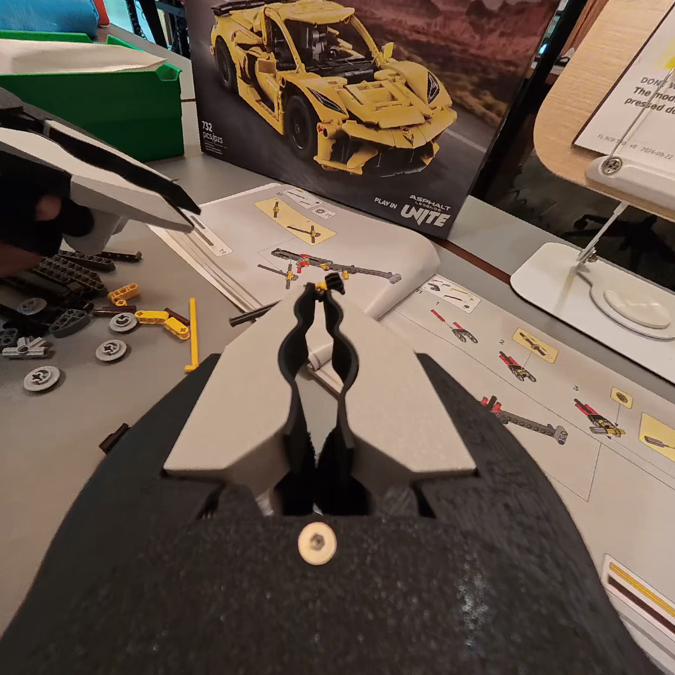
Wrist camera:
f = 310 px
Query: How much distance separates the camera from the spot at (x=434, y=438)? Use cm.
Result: Approximately 7.2 centimetres.
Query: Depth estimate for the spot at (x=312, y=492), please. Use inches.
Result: Approximately 7.0 inches.
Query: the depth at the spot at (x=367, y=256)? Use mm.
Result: Approximately 317 millimetres.
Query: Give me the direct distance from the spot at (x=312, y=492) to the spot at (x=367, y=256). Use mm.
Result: Approximately 223 millimetres.
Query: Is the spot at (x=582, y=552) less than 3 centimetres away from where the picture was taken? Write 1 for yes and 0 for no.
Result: 0
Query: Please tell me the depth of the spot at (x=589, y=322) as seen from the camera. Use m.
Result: Approximately 0.331 metres.
